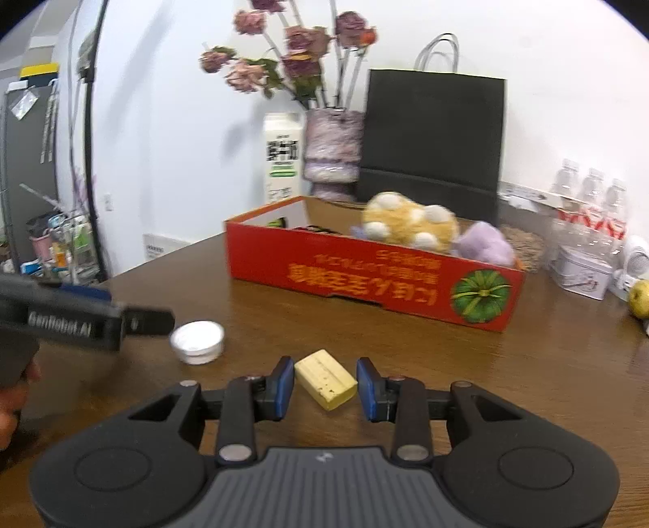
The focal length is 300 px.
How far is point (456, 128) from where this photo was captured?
408 millimetres

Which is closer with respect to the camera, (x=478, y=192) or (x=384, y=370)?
(x=384, y=370)

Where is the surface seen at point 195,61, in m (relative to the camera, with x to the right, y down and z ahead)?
(-0.419, -0.743, 0.688)

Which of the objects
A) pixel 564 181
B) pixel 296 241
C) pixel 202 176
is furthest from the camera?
pixel 202 176

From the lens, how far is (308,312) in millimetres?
299

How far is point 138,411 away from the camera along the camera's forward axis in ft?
0.223

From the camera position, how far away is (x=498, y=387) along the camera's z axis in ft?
0.668

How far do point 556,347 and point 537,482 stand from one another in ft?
0.973

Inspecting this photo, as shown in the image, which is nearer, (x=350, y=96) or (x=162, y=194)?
(x=350, y=96)

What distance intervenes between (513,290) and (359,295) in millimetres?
157

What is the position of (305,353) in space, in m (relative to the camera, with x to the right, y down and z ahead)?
(-0.016, 0.048, 0.240)

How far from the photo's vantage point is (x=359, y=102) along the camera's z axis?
0.557m

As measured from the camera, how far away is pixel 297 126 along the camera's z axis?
1.696 ft

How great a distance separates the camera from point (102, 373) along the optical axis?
0.622 feet

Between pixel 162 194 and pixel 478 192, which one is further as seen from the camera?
pixel 162 194

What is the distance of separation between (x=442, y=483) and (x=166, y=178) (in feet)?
3.794

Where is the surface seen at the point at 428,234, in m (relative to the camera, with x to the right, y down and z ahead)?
(0.098, -0.056, 0.273)

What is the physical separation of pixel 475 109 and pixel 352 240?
34.0cm

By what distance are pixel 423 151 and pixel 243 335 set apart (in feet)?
1.361

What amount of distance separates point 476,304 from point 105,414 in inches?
12.93

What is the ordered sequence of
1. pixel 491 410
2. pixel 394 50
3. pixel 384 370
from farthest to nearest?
pixel 394 50
pixel 384 370
pixel 491 410

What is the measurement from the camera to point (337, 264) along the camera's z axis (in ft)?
0.987

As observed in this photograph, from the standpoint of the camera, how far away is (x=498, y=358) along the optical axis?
238 millimetres
